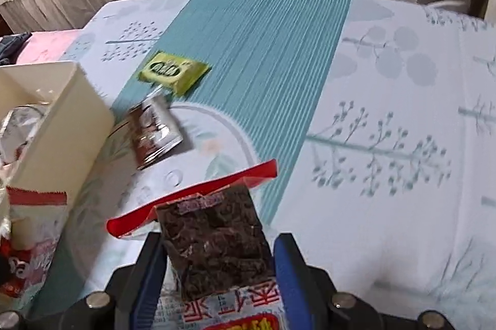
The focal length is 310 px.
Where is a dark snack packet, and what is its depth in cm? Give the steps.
Pixel: (214, 247)
Opposite edges: (202, 196), (230, 291)
Span in pixels = √((230 - 202)² + (291 - 196)²) = 99 px
Real span ≈ 3.8 cm
Distance = focal length · real span / span in pixels = 310 · 3.8 / 99 = 11.9 cm
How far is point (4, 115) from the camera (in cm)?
40.0
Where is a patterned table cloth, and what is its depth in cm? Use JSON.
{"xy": [398, 93], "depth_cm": 23.9}
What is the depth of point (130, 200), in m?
0.28
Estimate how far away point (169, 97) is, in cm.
32.2
